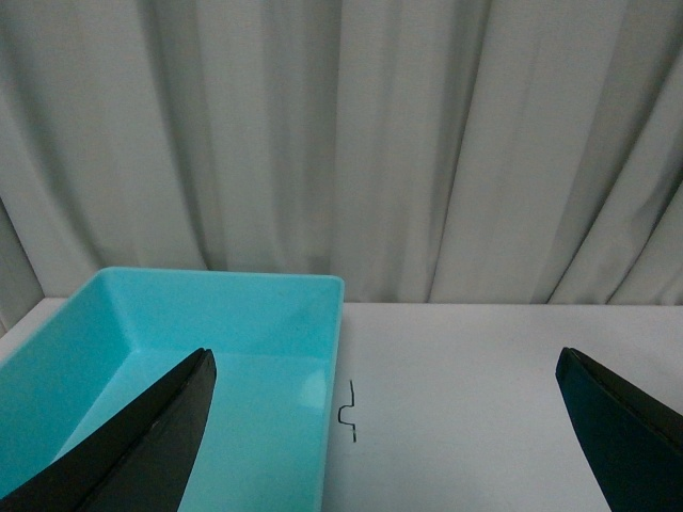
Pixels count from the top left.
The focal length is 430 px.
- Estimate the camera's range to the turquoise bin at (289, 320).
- Looks like 43 cm.
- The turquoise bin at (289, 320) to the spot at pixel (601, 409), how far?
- Close to 37 cm.
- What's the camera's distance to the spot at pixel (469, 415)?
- Estimated at 40 cm.
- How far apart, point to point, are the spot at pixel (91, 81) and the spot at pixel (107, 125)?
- Roughly 4 cm in a straight line.
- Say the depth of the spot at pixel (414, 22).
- About 36 cm.
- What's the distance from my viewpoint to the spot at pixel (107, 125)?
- Approximately 41 cm.
